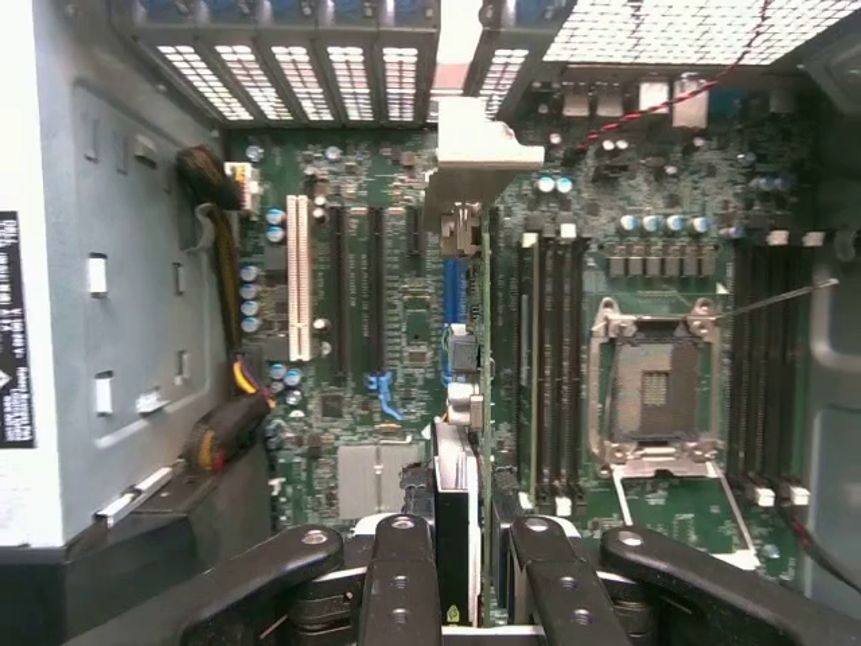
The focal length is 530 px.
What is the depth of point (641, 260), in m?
0.290
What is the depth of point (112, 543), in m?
0.157
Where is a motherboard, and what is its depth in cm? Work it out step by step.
Position in the image: (626, 255)
Edge pixels: (243, 298), (802, 340)
Size in pixels = √((802 - 243)² + (340 - 298)²) = 561 px
Real size ≈ 31.8 cm
Distance from the camera = focal length × real size / size in pixels = 530 × 31.8 / 561 = 30.0 cm
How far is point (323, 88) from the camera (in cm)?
22.8
